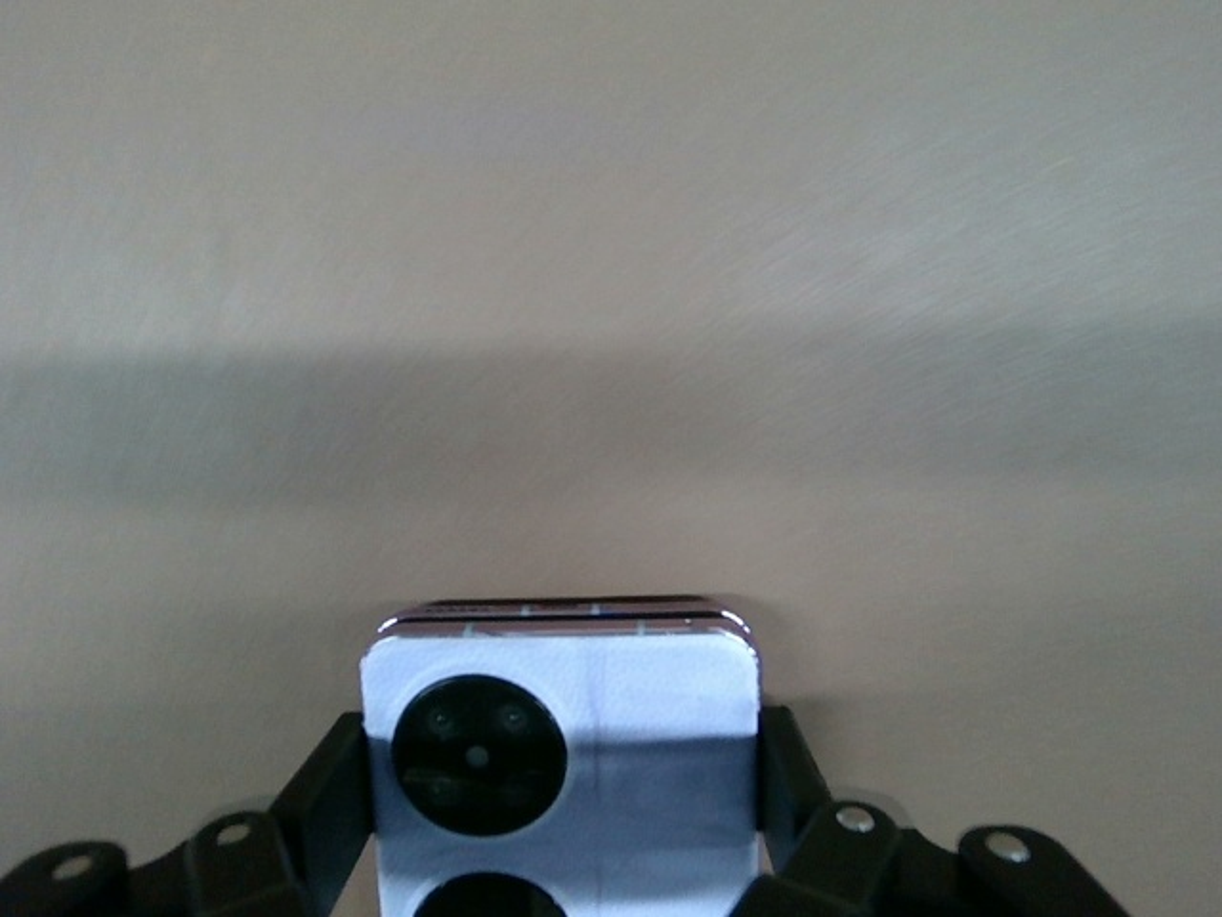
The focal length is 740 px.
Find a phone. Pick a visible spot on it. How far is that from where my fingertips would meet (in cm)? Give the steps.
Where the fingertips would meet: at (567, 730), depth ≈ 16.4 cm
Phone: at (562, 744), depth ≈ 13.3 cm
Forward = object depth - fingertip depth = 13.3 - 16.4 = -3.1 cm
Right of the fingertips ≈ 0.1 cm
Down from the fingertips ≈ -0.9 cm
Total distance = sqrt(forward^2 + right^2 + down^2) = sqrt((-3.1)^2 + 0.1^2 + (-0.9)^2) = 3.2 cm
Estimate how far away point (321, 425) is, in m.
0.145
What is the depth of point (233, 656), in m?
0.152
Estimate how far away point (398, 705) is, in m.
0.134
